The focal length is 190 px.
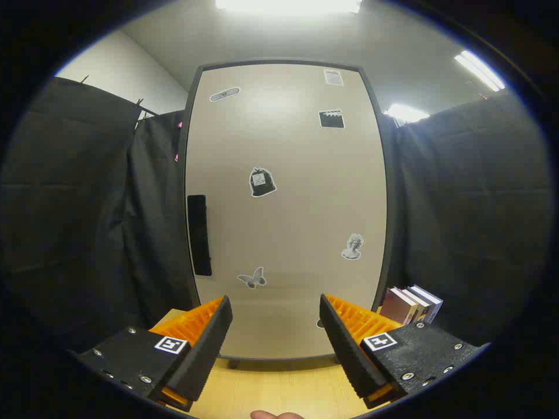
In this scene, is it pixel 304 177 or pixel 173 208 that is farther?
pixel 173 208

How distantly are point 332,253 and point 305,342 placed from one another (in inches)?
9.50

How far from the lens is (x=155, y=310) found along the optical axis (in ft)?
2.450

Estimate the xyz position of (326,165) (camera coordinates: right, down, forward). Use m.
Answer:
(0.075, -0.082, 0.294)

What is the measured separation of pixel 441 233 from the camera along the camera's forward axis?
698mm

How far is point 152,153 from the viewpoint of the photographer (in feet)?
3.178

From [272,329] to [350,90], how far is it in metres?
0.558

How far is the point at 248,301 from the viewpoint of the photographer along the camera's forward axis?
0.980 ft

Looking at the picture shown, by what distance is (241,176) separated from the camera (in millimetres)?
292

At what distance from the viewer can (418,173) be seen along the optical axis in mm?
858

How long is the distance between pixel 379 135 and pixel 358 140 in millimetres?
48

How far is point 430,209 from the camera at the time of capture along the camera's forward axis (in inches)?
30.62

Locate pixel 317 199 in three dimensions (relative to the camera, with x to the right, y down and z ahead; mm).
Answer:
(60, -18, 296)

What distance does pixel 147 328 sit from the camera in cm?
66.6

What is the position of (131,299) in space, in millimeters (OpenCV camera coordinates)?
(-794, 539, 671)

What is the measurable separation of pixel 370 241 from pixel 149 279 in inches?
41.24

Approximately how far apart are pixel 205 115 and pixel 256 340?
1.684 feet

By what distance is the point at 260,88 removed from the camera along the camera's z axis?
0.285 metres

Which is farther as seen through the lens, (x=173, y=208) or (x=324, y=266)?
(x=173, y=208)

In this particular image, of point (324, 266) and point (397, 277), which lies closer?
point (324, 266)

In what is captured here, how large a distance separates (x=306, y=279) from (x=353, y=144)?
10.86 inches
